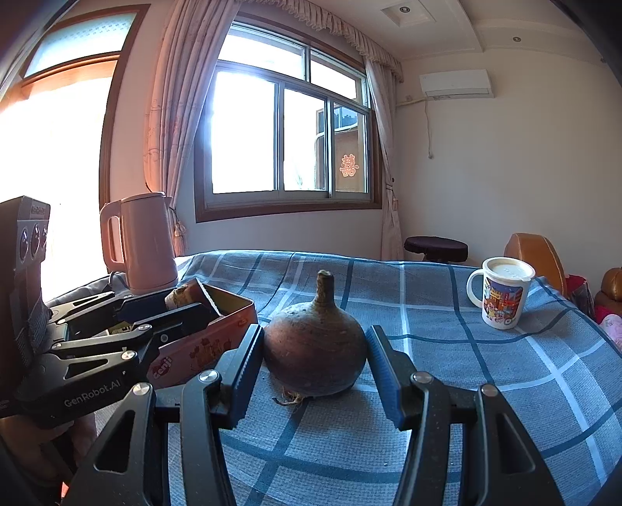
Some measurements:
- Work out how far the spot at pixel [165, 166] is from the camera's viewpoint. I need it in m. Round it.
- roughly 0.9 meters
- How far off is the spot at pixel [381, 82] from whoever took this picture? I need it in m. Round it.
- roughly 1.8 meters
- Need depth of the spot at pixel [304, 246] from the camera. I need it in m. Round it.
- roughly 1.8 meters
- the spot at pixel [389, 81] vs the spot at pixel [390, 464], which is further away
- the spot at pixel [389, 81]
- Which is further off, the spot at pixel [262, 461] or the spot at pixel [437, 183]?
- the spot at pixel [437, 183]
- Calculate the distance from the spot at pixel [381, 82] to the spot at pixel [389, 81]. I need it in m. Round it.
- roughly 0.3 meters
